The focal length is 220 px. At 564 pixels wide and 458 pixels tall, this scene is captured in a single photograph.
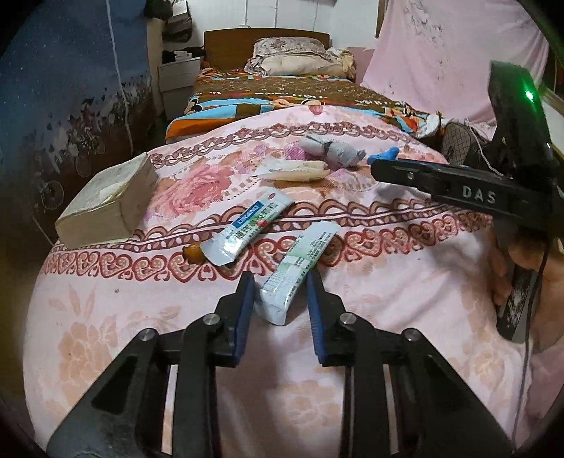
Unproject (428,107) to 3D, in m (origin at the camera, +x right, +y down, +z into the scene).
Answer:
(0.987, -0.773, 1.016)

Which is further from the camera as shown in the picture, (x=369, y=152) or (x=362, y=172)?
(x=369, y=152)

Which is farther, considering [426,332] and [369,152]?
[369,152]

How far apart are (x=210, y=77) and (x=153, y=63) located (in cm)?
59.1

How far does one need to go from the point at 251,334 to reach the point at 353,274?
0.072 metres

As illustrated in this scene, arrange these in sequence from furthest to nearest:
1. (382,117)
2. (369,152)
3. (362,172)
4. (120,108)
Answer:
(120,108) → (382,117) → (369,152) → (362,172)

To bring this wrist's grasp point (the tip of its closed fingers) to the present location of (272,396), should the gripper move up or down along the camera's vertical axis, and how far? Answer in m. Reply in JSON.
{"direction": "down", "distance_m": 0.049}

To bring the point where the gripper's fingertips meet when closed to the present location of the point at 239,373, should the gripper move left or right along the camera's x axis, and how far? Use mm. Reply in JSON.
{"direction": "left", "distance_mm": 19}

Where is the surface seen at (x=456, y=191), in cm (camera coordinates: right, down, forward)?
(9.4, -1.8, 8.5)

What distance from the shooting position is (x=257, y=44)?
1.595m

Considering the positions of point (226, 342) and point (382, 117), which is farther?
point (382, 117)

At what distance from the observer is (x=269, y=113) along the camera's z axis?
0.299m

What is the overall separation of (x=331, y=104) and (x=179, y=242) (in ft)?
3.148

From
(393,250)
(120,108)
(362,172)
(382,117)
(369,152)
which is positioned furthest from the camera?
(120,108)

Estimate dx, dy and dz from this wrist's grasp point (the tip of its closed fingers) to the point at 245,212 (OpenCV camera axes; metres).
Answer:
(-0.023, -0.043, 0.022)

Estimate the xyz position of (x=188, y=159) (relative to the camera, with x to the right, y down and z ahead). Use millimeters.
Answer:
(-115, -83, 251)

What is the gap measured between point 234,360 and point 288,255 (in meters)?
0.074

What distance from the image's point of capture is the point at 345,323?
7.2cm

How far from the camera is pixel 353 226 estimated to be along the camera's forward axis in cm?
15.7

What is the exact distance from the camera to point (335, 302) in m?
0.090

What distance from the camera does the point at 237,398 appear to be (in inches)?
3.09

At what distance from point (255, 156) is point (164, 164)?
0.429 feet

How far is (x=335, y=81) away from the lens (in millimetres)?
1492

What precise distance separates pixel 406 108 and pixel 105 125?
4.962 feet

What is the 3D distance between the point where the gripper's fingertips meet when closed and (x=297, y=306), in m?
0.021

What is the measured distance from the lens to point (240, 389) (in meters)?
0.082

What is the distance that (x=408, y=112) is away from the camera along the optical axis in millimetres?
881
